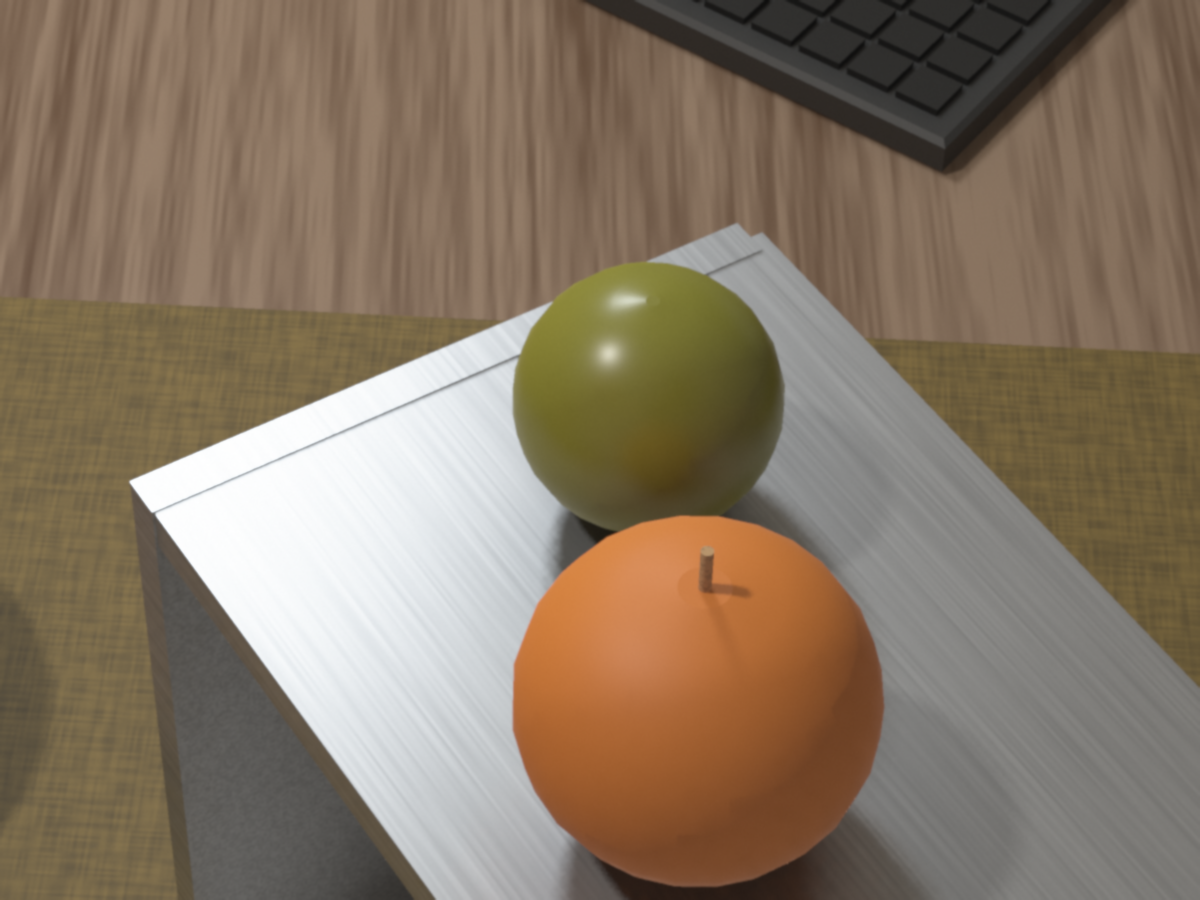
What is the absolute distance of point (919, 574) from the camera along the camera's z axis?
71.9cm

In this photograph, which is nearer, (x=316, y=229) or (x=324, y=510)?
(x=324, y=510)

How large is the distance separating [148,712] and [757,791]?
14.48 inches

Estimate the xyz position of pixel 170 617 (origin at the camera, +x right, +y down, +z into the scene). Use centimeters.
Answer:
(-9.4, 3.7, 75.2)

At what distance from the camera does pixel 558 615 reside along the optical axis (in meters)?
0.637

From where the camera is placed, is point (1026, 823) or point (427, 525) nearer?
point (1026, 823)

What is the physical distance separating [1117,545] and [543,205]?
0.731 ft

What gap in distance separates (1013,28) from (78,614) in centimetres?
37.9

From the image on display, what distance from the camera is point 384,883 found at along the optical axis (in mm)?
870

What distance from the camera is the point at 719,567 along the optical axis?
2.076 feet

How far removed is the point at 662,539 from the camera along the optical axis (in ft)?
2.102

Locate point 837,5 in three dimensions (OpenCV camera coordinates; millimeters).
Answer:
(80, -149, 1153)

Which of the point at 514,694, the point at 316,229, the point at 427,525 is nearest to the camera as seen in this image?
the point at 514,694

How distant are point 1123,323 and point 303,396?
256 mm

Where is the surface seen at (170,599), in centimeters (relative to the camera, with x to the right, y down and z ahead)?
(-9.4, 3.3, 74.8)

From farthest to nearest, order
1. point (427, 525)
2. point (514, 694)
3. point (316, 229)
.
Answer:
1. point (316, 229)
2. point (427, 525)
3. point (514, 694)

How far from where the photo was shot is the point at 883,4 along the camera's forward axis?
45.26 inches

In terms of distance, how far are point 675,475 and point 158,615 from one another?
0.133 metres

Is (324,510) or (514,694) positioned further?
(324,510)

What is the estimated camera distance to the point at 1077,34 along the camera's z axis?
1.164 m

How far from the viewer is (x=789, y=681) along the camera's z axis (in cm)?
62.2

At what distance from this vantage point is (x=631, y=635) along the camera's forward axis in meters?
0.625

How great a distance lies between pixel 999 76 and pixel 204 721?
1.481 feet
